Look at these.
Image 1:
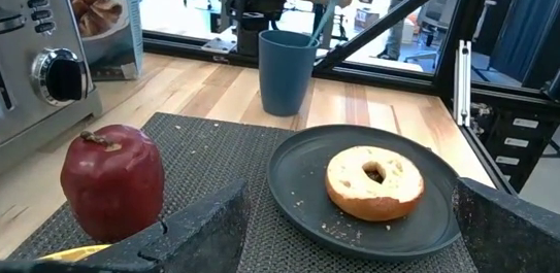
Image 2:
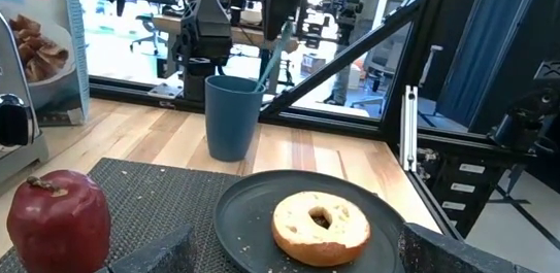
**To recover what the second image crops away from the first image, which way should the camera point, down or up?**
down

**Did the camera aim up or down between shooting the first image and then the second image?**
up

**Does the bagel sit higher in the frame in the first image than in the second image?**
yes

